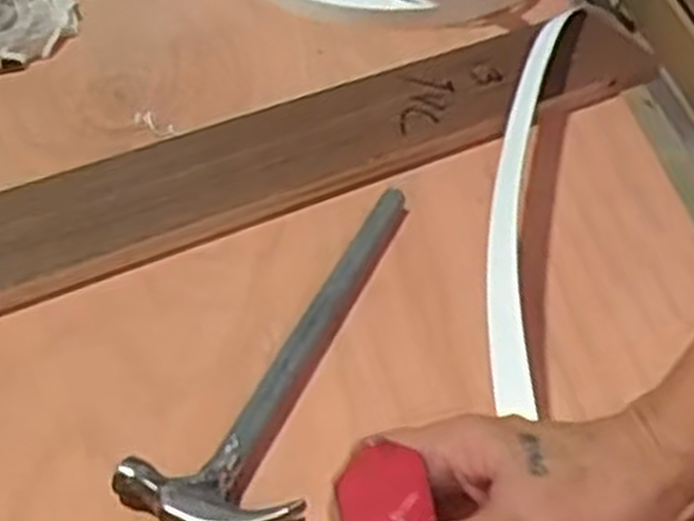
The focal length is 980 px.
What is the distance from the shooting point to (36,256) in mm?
641

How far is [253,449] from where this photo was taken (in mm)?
548

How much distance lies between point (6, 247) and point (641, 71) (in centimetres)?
53.6

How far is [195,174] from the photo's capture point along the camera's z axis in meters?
0.720

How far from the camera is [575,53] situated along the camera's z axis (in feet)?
2.840

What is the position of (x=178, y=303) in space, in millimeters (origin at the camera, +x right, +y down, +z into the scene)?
(-115, 29, 658)

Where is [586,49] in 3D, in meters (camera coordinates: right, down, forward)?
(0.205, -0.182, 0.872)

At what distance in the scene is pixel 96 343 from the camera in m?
0.621

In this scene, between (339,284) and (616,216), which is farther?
(616,216)

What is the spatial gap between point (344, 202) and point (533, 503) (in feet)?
1.324

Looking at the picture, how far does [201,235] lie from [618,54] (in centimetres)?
40.0

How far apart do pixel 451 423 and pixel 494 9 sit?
617mm

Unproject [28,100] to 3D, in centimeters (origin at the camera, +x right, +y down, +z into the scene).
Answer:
(-26.7, -13.4, 80.0)

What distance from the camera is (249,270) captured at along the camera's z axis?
68.9 cm

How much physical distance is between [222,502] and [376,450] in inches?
6.44

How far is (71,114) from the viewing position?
790 millimetres

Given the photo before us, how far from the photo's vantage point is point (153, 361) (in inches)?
24.39

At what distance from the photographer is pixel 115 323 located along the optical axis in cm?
63.8
